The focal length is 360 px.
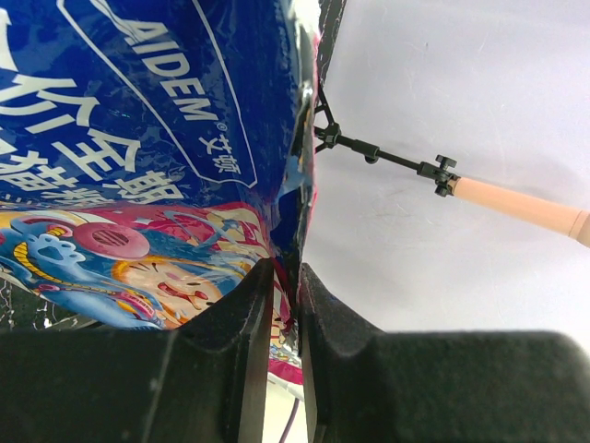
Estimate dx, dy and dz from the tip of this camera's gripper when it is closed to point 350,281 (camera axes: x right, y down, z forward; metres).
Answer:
(0.134, 0.101, 0.613)

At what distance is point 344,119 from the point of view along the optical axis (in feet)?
2.255

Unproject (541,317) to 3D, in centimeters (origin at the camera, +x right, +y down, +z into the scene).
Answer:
(40.9, 14.9, 57.5)

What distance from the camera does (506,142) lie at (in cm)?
55.7

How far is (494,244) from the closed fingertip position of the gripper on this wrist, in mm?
557

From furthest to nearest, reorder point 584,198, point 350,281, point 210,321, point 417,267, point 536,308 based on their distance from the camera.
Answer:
1. point 350,281
2. point 417,267
3. point 536,308
4. point 584,198
5. point 210,321

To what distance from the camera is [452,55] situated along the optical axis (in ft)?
1.891

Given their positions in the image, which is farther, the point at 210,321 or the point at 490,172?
the point at 490,172

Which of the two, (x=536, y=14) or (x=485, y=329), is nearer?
(x=536, y=14)

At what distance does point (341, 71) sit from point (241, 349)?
2.253 ft

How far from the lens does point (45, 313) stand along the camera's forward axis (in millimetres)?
379

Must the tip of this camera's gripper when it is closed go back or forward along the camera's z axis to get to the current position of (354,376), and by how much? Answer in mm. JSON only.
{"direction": "back", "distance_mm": 104}

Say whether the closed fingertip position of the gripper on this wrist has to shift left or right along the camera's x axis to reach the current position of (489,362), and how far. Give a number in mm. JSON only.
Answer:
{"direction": "right", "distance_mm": 20}

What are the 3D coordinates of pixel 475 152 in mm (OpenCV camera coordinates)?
(304, -116, 582)

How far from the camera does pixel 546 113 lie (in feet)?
1.724

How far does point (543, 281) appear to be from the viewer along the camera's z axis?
56.3 cm

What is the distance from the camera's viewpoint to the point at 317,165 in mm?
730

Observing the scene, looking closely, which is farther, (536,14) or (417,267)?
(417,267)

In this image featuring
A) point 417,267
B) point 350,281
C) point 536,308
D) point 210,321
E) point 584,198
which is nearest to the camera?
point 210,321

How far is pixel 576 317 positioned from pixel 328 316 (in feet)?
2.122

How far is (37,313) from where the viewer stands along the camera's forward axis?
371 mm

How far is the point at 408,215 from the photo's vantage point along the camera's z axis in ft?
2.160

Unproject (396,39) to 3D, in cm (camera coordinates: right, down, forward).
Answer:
(18.6, -31.7, 61.3)

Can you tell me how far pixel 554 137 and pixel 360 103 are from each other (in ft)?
1.011

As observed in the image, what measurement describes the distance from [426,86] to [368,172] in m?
0.174

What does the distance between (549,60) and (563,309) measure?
376 mm
